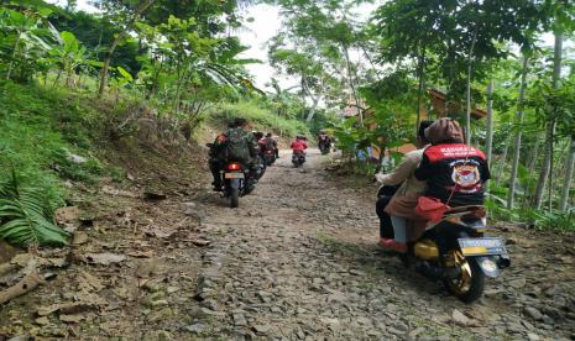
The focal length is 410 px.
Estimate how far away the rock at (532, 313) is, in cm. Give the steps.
Edge pixels: (523, 307), (541, 318)
Physical size ≈ 18.1 cm
Apparent size = √((541 - 523)² + (318 - 307)²) = 21 px
Distance from the camera = focal length · physical size / apparent size = 410 · 18.1 / 21 = 353.4 cm
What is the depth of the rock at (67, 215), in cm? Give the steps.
Edge pixels: (54, 215), (80, 214)
Physical size ≈ 26.9 cm
Apparent size = √((80 - 54)² + (215 - 214)²) = 26 px
Distance from the camera = focal length · physical size / apparent size = 410 · 26.9 / 26 = 424.2 cm
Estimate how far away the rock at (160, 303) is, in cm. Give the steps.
Edge pixels: (150, 304), (168, 301)
Physical size ≈ 13.5 cm
Apparent size = √((168 - 150)² + (304 - 301)²) = 18 px
Distance from the camera = focal length · physical size / apparent size = 410 · 13.5 / 18 = 307.5 cm
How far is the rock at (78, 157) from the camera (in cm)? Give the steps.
Edge pixels: (66, 154), (86, 162)
Physical size ≈ 31.5 cm
Apparent size = √((86 - 66)² + (162 - 154)²) = 22 px
Distance from the camera = focal length · physical size / apparent size = 410 · 31.5 / 22 = 587.0 cm
